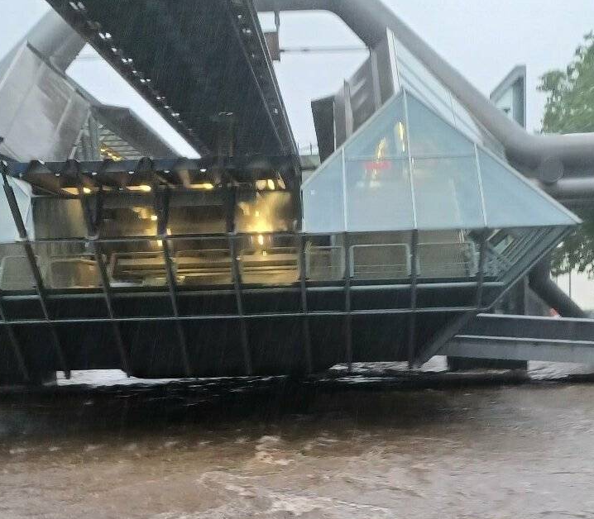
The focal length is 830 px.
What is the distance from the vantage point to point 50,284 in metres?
17.2

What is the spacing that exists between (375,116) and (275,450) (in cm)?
713

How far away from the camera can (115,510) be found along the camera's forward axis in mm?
10994

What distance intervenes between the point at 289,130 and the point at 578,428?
28995 millimetres

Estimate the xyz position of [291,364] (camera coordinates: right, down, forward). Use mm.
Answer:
(-119, 2488, 20103)

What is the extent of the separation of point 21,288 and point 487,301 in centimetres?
973

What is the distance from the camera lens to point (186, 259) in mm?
17658

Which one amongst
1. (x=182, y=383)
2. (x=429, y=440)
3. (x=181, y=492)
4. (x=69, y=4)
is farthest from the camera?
(x=182, y=383)

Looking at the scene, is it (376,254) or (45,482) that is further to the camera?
(376,254)

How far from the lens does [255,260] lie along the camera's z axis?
57.2ft

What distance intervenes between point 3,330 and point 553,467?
39.1 feet

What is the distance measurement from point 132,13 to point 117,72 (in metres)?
7.41

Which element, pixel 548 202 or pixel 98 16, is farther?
pixel 98 16

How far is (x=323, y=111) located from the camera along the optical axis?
3343cm

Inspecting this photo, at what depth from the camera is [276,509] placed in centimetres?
1079

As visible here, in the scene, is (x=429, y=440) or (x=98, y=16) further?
(x=98, y=16)

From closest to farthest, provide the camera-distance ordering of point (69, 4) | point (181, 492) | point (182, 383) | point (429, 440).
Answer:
1. point (181, 492)
2. point (429, 440)
3. point (69, 4)
4. point (182, 383)

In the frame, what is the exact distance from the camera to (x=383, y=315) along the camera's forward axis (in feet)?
59.7

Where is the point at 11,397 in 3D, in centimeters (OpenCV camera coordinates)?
(-814, 390, 2437)

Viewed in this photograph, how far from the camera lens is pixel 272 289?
684 inches

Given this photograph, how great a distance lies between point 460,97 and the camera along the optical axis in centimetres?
2475

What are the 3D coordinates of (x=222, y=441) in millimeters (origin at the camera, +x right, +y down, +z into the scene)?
(-1431, 3481, 16356)

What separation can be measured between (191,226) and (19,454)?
7.43m
